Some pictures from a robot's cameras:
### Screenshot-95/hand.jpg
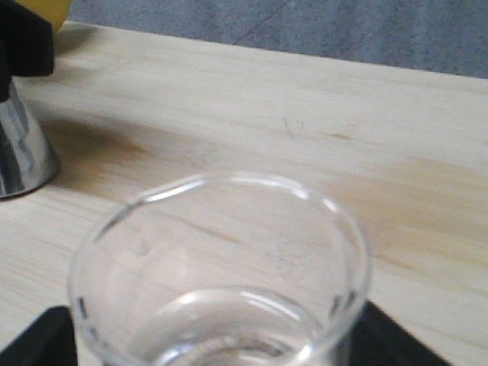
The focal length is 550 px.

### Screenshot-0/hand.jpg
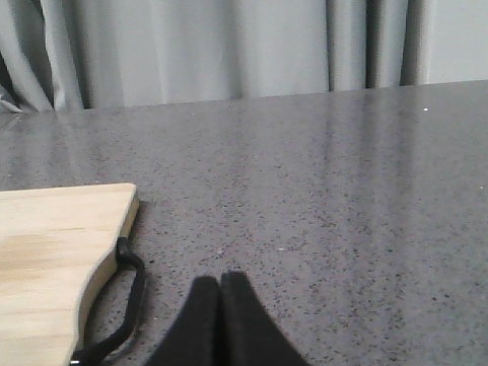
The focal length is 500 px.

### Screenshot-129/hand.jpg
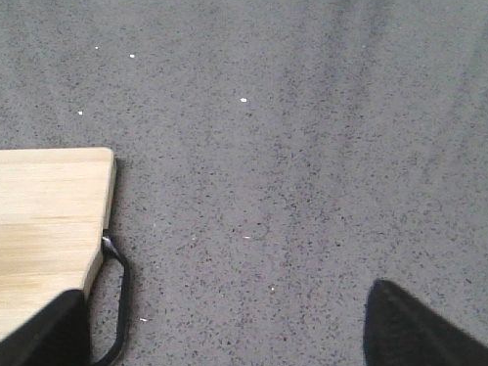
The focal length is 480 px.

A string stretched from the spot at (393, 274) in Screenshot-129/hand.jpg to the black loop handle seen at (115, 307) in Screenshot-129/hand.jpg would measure 19.0 centimetres.
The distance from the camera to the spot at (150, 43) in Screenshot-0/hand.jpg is 67.3 centimetres.
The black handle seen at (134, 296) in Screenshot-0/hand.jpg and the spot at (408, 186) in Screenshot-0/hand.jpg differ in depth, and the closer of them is the black handle seen at (134, 296) in Screenshot-0/hand.jpg.
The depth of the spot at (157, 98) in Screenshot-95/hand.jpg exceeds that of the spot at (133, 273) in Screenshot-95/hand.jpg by 10.9 centimetres.
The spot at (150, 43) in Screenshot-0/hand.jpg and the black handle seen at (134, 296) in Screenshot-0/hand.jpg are 48.5 centimetres apart.
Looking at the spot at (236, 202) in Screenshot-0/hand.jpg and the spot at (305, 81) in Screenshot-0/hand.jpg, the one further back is the spot at (305, 81) in Screenshot-0/hand.jpg.
